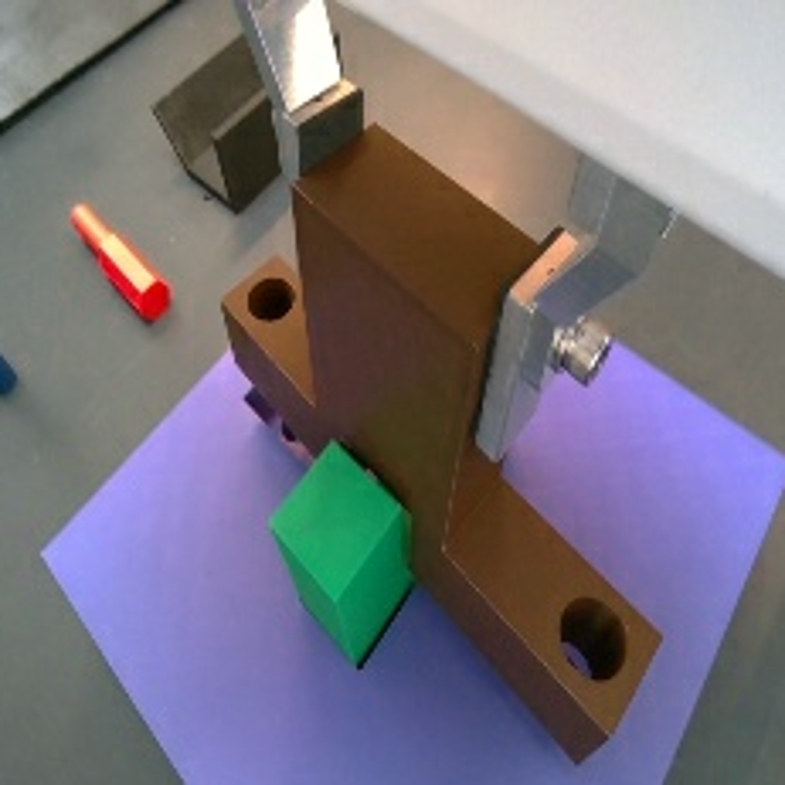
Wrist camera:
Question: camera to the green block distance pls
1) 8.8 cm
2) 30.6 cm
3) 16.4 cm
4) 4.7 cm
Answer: 3) 16.4 cm

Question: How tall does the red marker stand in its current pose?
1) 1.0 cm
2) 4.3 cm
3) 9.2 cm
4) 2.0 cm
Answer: 4) 2.0 cm

